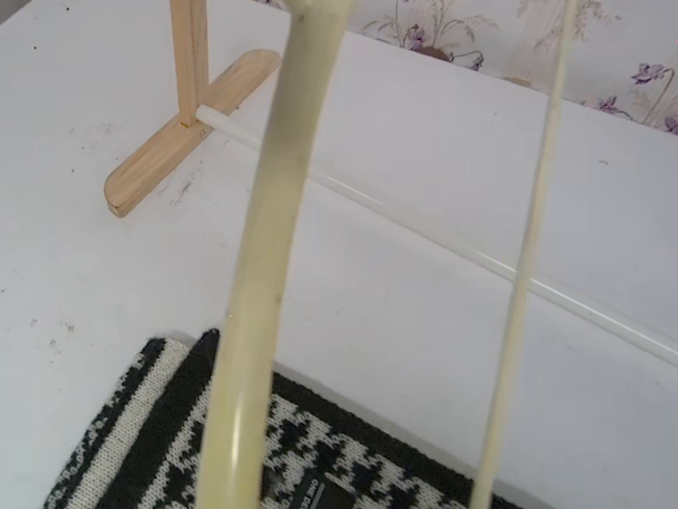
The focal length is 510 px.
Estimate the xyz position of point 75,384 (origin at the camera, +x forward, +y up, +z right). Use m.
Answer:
(0.294, -0.078, -0.167)

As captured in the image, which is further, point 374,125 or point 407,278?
point 374,125

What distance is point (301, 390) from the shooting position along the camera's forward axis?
30.2 cm

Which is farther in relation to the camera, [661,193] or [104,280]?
[661,193]

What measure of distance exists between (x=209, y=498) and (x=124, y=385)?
0.799 ft

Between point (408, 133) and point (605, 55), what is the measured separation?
0.621ft

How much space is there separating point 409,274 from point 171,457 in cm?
20.8

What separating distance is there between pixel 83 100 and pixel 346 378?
13.26 inches

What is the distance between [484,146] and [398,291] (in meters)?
0.168

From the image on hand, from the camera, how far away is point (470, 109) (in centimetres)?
50.7

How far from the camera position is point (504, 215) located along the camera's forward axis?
1.440 ft

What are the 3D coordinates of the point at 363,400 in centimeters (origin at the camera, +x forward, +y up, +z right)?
(32.9, -8.5, 1.3)

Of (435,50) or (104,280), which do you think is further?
(435,50)

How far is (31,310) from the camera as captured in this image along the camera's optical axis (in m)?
0.314

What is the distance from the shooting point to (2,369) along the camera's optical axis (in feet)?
0.946

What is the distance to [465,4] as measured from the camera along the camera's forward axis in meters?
0.539

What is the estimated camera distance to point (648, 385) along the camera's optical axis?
37.5cm

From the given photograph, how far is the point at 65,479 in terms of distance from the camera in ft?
0.823

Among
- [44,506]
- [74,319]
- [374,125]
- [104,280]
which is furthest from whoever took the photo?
[374,125]

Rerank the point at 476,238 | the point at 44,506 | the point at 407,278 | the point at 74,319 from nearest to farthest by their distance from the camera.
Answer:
the point at 44,506 < the point at 74,319 < the point at 407,278 < the point at 476,238

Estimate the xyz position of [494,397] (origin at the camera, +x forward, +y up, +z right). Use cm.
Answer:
(34.8, -8.3, 9.1)

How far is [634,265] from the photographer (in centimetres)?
43.0

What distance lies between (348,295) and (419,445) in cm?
10.1
